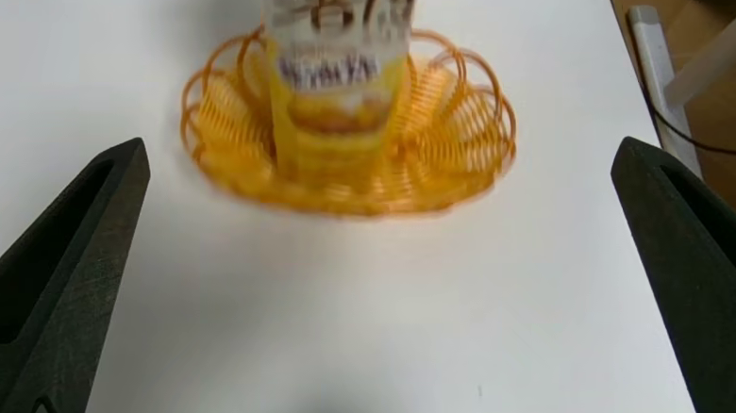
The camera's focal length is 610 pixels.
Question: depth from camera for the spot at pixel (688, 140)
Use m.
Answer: Maybe 1.221 m.

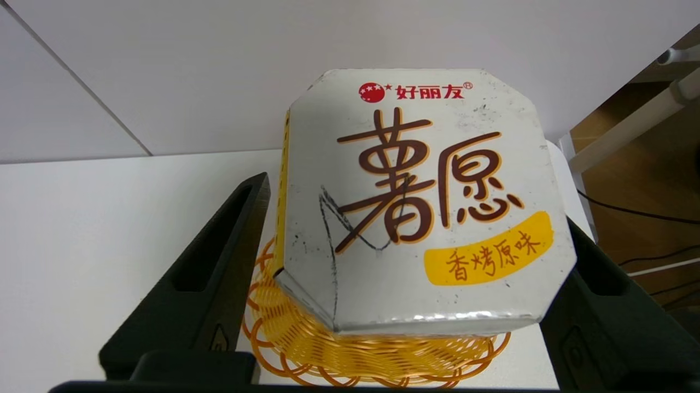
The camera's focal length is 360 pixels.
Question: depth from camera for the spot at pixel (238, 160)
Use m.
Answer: Maybe 0.329 m.

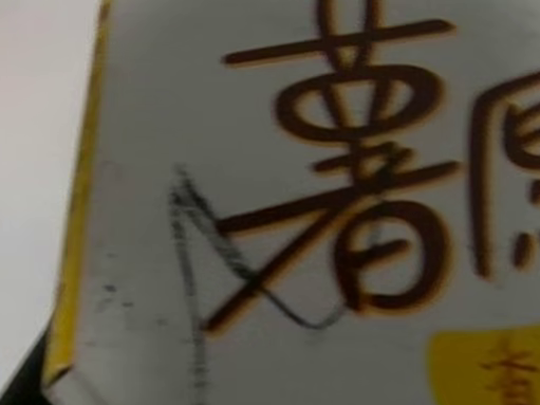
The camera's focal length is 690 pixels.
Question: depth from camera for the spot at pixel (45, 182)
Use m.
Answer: Maybe 0.299 m.

